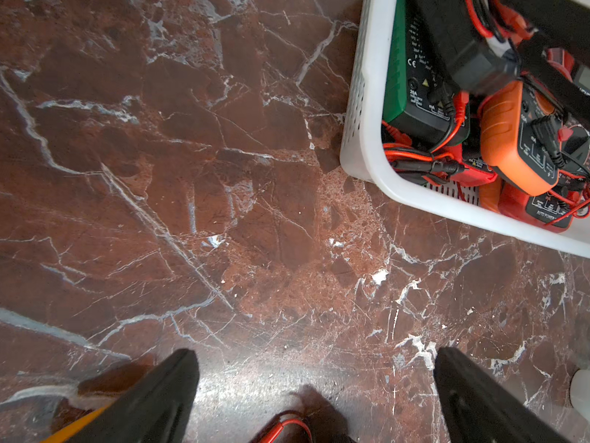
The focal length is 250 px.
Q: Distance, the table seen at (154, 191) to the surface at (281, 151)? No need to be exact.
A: 108 mm
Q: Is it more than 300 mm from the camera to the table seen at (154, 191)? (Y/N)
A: N
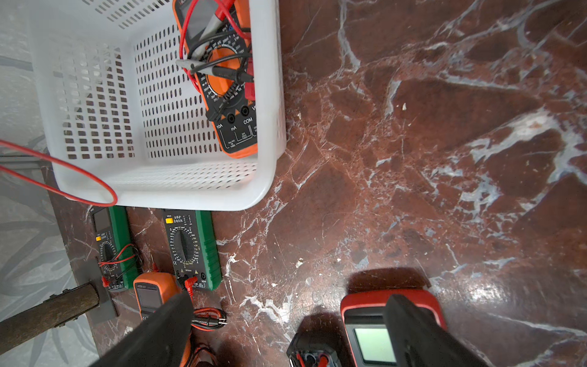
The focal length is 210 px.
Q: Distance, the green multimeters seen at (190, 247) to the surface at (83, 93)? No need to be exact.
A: 261 mm
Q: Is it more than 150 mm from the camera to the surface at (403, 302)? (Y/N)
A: N
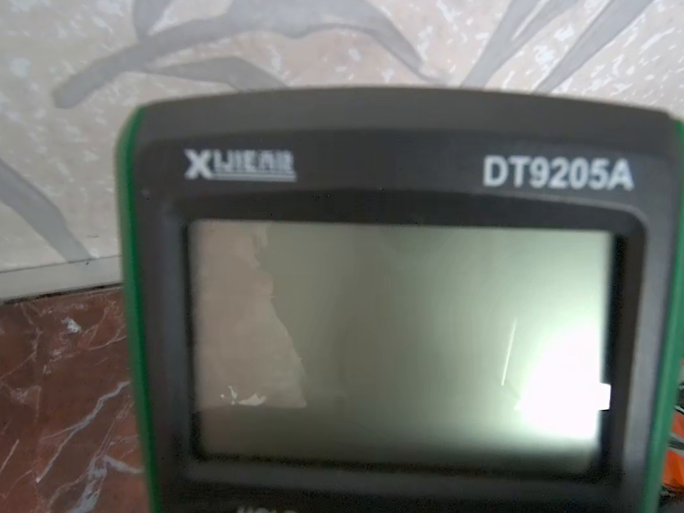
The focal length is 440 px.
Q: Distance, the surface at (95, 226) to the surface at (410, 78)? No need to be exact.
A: 243 mm
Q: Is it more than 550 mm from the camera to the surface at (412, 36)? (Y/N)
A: N
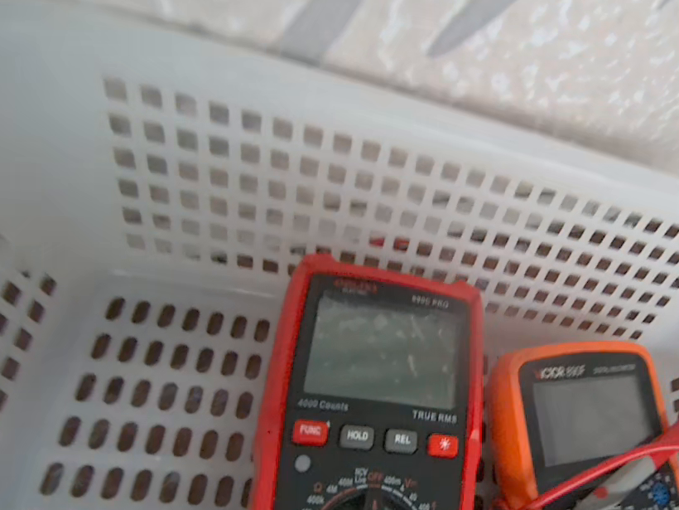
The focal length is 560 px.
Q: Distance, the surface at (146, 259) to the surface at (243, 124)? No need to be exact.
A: 83 mm
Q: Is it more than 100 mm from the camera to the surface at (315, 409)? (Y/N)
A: Y
